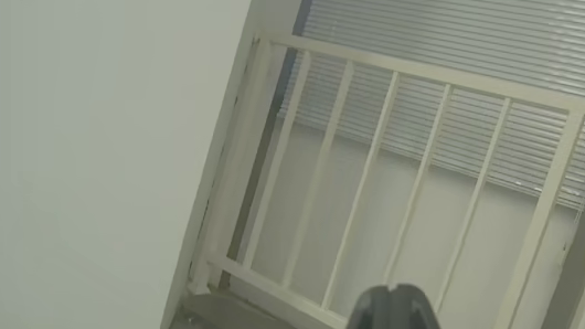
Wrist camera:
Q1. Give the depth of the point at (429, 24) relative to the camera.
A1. That's 1.60 metres.

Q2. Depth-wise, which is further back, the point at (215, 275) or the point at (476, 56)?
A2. The point at (215, 275) is further away.

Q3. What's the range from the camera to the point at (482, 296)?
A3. Around 1.35 metres.

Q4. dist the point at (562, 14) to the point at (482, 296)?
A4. They're about 0.79 metres apart.

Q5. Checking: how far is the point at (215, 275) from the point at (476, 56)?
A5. That's roughly 1.11 metres.

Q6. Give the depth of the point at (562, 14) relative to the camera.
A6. It's 1.36 metres away.

